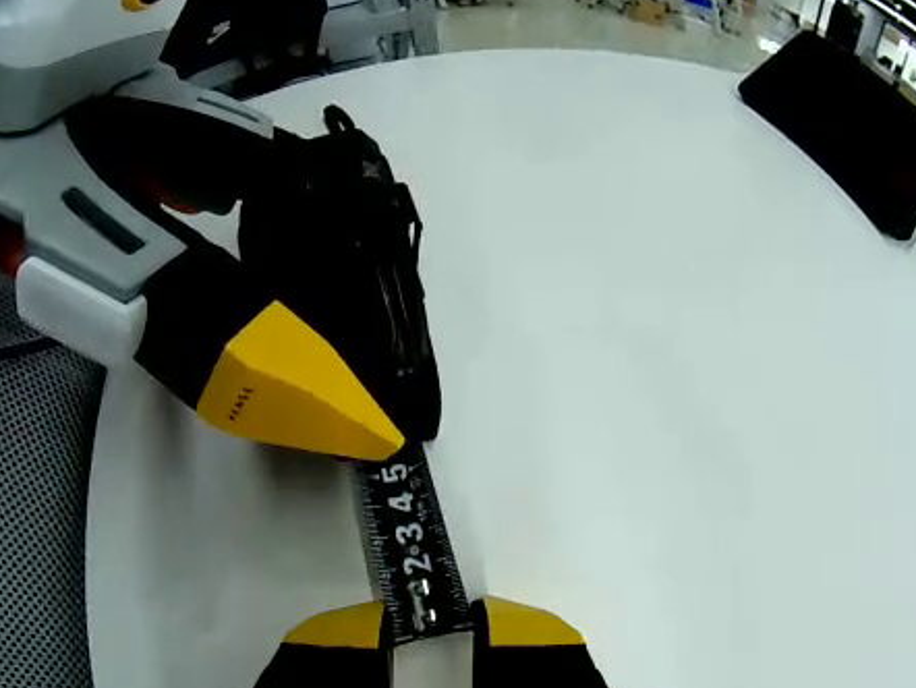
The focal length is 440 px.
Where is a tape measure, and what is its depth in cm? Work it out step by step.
Position in the image: (409, 546)
Edges: (368, 556), (446, 533)
Apparent span = sqrt((446 - 368)**2 + (556 - 533)**2) = 81 px
Actual span ~ 2.2 cm
Distance from the camera = focal length * actual span / apparent span = 440 * 2.2 / 81 = 12.0 cm
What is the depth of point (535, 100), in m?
0.28
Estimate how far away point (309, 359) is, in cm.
10.3
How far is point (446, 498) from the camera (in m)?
0.15
